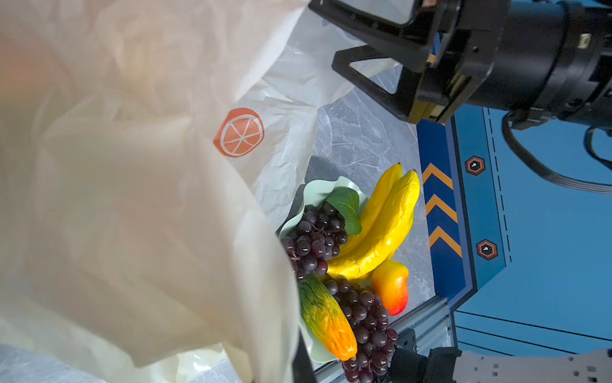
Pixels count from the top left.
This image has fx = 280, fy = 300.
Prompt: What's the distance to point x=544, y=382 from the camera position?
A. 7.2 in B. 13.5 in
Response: B. 13.5 in

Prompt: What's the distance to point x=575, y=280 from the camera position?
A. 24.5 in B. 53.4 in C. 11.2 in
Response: A. 24.5 in

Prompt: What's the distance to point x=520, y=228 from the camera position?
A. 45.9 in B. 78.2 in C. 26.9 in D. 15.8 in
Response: C. 26.9 in

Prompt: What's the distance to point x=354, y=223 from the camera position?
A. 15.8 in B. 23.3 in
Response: A. 15.8 in

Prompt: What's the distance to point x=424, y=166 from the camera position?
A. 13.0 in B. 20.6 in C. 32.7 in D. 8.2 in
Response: C. 32.7 in

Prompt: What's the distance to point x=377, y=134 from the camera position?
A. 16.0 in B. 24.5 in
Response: B. 24.5 in

